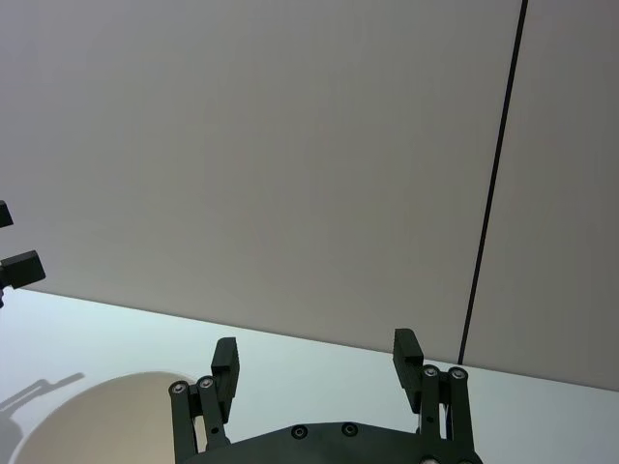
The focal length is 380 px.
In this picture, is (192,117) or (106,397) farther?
(192,117)

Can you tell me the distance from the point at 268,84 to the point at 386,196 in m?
0.157

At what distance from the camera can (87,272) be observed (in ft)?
1.715

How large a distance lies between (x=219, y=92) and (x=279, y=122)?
0.068m

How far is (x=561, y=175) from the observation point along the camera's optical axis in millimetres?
330

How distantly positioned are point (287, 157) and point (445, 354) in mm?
287

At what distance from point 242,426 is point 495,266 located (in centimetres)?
29.5

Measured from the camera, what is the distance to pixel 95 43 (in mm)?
393

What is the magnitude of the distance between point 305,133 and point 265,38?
0.310 feet

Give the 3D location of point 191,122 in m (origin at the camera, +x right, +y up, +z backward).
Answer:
(-0.126, 0.115, -0.395)

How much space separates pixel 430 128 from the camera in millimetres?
345

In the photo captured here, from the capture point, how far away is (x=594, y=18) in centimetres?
28.6

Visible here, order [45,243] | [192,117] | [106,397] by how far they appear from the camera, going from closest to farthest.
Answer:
[106,397] → [192,117] → [45,243]

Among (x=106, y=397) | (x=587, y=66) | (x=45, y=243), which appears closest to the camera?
(x=106, y=397)

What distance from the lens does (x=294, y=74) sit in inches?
14.01

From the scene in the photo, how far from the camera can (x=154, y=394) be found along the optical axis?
9.25 inches

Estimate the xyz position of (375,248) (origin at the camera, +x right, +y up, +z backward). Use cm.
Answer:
(6.7, -1.8, -39.9)

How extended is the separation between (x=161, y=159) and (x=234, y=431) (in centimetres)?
29.4

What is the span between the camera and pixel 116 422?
0.739ft

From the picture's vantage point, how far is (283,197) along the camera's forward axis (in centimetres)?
40.1

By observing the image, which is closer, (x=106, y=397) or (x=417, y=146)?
(x=106, y=397)

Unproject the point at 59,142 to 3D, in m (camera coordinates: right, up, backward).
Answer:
(-0.301, 0.107, -0.450)

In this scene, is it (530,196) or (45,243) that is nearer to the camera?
(530,196)
